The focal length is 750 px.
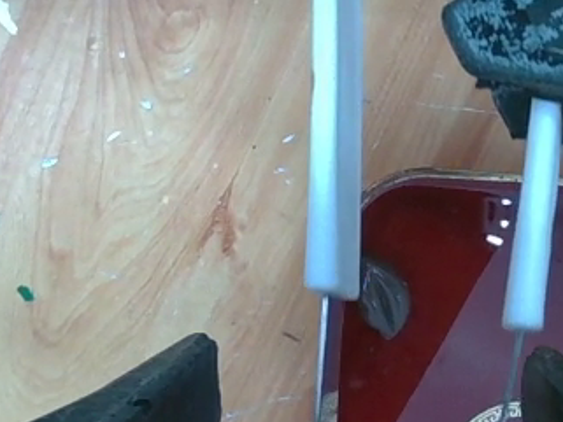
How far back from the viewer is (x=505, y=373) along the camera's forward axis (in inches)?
10.89

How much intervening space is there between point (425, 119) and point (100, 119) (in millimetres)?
104

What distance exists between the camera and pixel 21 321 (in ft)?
0.849

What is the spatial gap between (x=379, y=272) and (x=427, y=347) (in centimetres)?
3.8

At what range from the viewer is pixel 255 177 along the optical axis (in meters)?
0.255

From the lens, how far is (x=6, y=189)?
0.249 metres

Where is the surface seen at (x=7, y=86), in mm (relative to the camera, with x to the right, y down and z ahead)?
(-80, -36, 243)

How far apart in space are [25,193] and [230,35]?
0.265ft

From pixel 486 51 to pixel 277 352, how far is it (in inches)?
7.11

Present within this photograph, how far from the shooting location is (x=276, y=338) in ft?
0.879

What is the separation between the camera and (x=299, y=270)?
0.263 metres

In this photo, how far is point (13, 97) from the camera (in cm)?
24.3

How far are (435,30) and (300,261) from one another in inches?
3.54

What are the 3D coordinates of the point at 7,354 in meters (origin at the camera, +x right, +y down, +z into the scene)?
(-0.089, 0.048, 0.261)

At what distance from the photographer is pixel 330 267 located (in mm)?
117

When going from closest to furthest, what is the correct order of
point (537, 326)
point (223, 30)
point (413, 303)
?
point (537, 326), point (223, 30), point (413, 303)

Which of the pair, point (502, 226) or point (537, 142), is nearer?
point (537, 142)

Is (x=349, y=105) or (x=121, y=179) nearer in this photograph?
(x=349, y=105)

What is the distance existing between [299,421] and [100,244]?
95mm

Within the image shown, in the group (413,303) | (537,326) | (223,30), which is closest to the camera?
(537,326)

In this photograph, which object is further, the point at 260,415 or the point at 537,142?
the point at 260,415

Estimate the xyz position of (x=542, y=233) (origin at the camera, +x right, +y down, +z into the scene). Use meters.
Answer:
(0.038, 0.003, 0.105)

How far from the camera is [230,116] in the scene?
9.82 inches
